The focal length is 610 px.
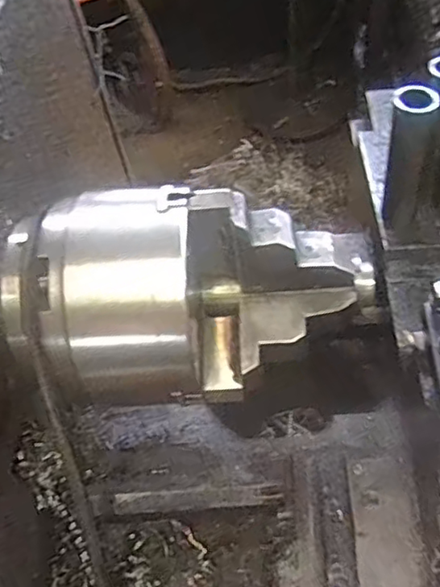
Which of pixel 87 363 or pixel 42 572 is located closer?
pixel 87 363

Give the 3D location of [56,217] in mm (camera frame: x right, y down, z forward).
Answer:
(-137, -65, 553)

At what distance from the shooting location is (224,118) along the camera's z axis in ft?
7.947

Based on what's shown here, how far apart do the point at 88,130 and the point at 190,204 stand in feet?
1.422

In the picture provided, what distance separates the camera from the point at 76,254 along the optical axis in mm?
522

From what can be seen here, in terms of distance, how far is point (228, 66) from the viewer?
2.466 meters

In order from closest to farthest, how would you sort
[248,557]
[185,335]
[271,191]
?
[185,335]
[248,557]
[271,191]

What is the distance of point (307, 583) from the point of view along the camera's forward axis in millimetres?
549

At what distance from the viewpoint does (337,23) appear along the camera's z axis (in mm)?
2172

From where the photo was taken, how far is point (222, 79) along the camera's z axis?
251.6 cm

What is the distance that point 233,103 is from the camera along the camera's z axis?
2.476 meters

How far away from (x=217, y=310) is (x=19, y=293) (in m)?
0.169

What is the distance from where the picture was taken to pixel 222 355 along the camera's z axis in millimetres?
560

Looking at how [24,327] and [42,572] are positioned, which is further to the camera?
[42,572]

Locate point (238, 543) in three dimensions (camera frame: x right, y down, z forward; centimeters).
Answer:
(2.1, 27.4, 66.4)

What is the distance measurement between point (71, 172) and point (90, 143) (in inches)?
4.17

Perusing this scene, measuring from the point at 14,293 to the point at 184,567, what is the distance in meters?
0.347

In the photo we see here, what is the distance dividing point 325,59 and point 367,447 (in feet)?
6.288

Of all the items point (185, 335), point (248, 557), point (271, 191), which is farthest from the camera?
point (271, 191)

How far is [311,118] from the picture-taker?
2.242 meters

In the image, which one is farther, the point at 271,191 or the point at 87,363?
the point at 271,191

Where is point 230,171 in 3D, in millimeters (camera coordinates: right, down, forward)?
(33, -327, 1658)

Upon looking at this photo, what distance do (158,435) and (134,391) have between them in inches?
9.67
